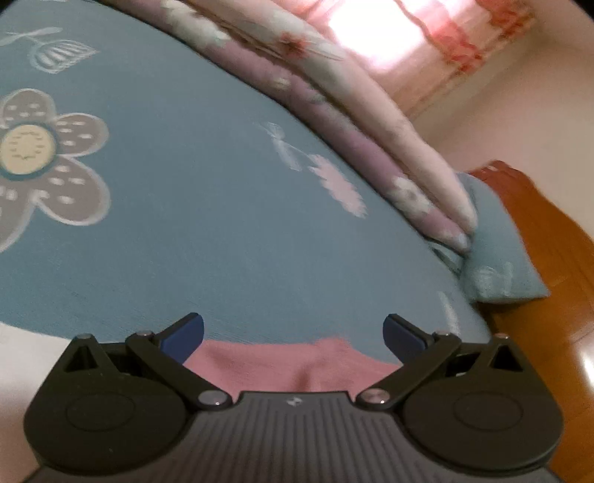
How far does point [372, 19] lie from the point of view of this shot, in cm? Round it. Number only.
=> 143
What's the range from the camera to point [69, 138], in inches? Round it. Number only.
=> 6
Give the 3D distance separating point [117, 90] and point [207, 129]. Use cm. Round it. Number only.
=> 14
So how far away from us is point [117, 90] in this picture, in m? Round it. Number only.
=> 0.24
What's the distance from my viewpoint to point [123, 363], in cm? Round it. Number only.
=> 8
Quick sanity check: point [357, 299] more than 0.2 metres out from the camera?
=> yes
